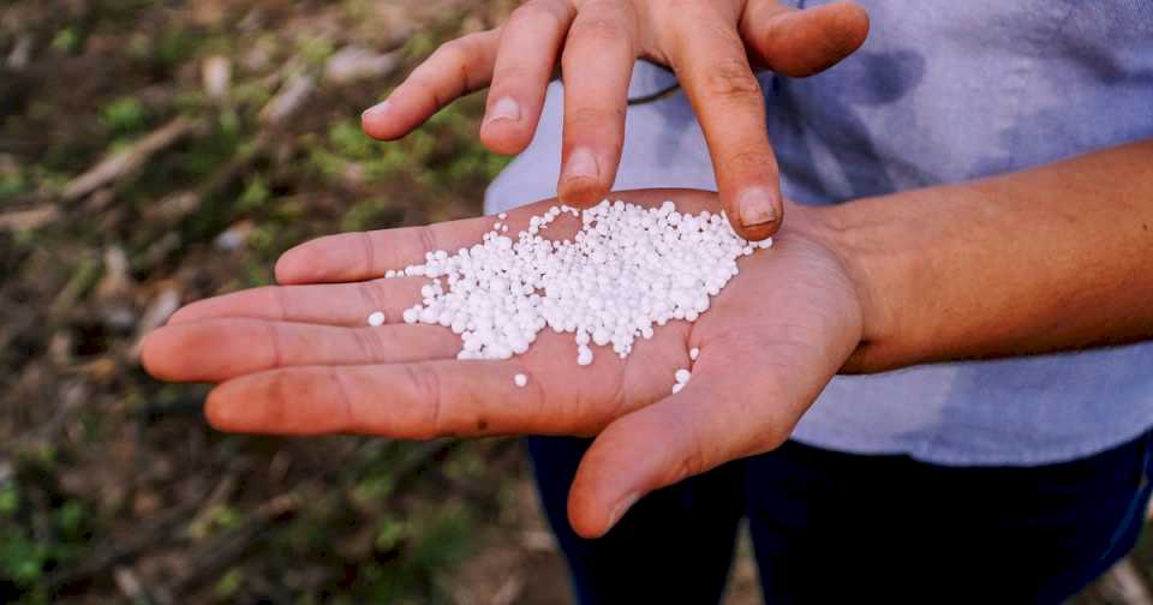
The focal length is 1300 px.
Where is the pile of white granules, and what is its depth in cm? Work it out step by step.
Position in the image: (578, 280)
Endpoints: (369, 319), (769, 244)
Apparent size = sqrt((769 - 369)^2 + (319 - 244)^2) = 407 px
Physical size ≈ 11.0 cm
Distance = focal length * physical size / apparent size = 1300 * 11.0 / 407 = 35.1 cm
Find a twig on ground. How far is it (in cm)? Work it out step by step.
Position in the image: (127, 159)
Endpoints: (61, 198), (199, 120)
Apparent size = sqrt((199 - 61)^2 + (198 - 120)^2) = 159 px
Physical size ≈ 8.2 cm
Distance = focal length * physical size / apparent size = 1300 * 8.2 / 159 = 67.0 cm
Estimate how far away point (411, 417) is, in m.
0.289
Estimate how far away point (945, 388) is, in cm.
34.3
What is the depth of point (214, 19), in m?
0.783
